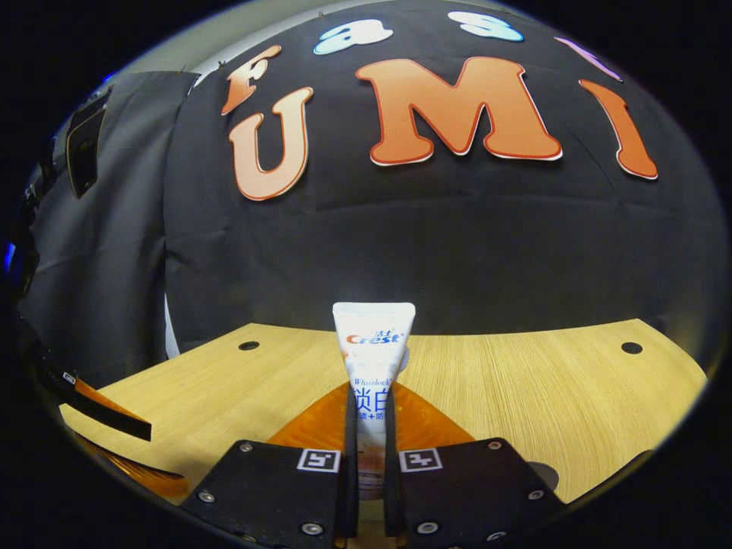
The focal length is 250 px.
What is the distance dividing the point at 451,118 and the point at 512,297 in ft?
1.359

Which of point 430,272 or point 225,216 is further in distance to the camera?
point 225,216

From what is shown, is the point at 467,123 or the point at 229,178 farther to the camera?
the point at 229,178

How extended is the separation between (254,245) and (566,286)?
2.603 ft

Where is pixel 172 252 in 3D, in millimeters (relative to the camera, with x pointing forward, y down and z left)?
(629, -89, 648)

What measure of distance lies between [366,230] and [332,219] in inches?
3.31

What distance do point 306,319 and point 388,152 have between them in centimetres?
52.5

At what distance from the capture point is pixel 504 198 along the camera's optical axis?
37.4 centimetres

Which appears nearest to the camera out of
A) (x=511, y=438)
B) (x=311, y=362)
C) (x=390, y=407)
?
(x=390, y=407)

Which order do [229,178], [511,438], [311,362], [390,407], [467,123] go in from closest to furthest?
[390,407]
[511,438]
[467,123]
[311,362]
[229,178]

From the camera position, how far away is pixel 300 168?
51.2 centimetres

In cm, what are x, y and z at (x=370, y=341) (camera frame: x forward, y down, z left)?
(12.3, 3.9, -0.2)

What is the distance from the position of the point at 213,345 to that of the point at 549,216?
87.5 centimetres

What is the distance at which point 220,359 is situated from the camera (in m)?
0.483

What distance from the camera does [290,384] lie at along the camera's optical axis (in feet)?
1.240

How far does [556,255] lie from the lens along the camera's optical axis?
0.363 meters

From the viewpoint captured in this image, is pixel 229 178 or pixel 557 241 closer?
pixel 557 241

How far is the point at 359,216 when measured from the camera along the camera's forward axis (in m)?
0.499

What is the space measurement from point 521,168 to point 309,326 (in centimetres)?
67.6

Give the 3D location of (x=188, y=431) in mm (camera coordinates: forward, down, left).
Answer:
(220, 270, 274)

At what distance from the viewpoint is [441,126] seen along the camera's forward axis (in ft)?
1.193

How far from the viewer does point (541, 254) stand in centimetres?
37.6

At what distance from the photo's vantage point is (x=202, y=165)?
60.9 cm
